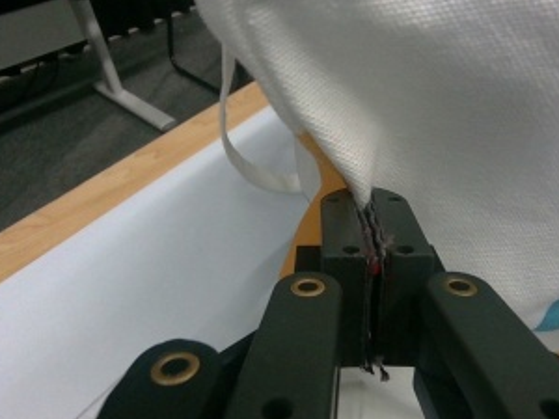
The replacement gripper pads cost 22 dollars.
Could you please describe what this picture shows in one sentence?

A dark gripper with brass-coloured fittings pinches a piece of white woven fabric with a strap, above a white surface with a wooden edge, with a dark carpeted floor in the background.

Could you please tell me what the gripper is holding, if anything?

White woven fabric

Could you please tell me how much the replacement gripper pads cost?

The replacement gripper pads cost 22 dollars.

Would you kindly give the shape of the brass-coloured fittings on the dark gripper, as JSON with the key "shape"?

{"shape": "round"}

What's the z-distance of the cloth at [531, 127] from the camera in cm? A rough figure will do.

10 centimeters

